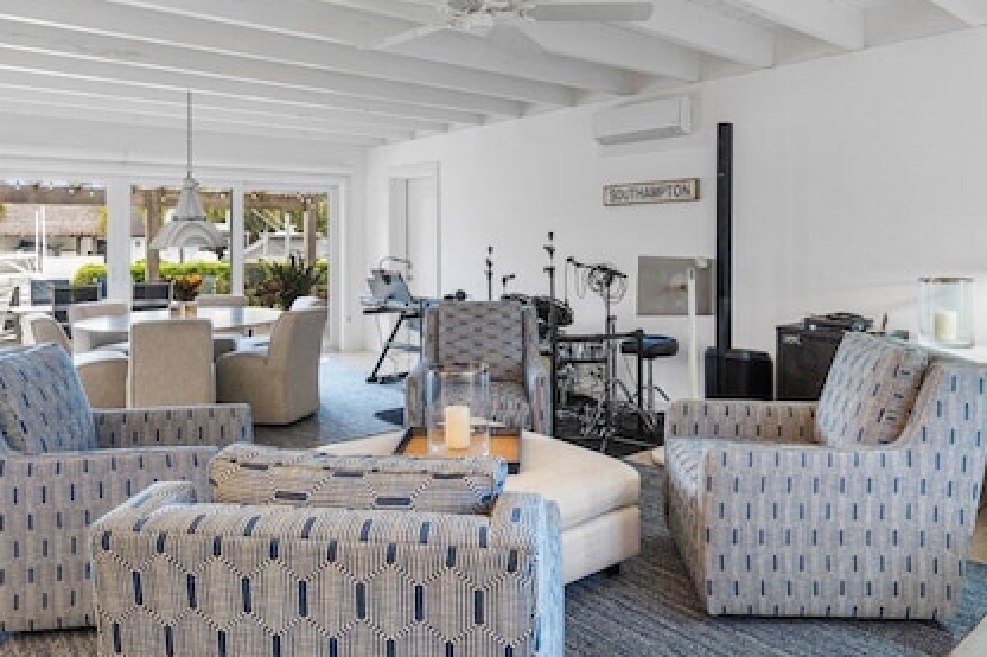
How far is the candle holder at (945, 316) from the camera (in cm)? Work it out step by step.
Endpoints: (946, 276), (945, 346)
Real size ≈ 34.9 cm
Apparent size = √((946 − 945)² + (346 − 276)²) = 70 px
Focal length ≈ 750 px
Distance from the camera = focal length × real size ÷ apparent size = 750 × 34.9 ÷ 70 = 373.9 cm
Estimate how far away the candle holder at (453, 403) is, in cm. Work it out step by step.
Endpoints: (457, 362), (457, 455)
Real size ≈ 33.0 cm
Apparent size = 455 − 362 = 93 px
Distance from the camera = focal length × real size ÷ apparent size = 750 × 33.0 ÷ 93 = 266.1 cm
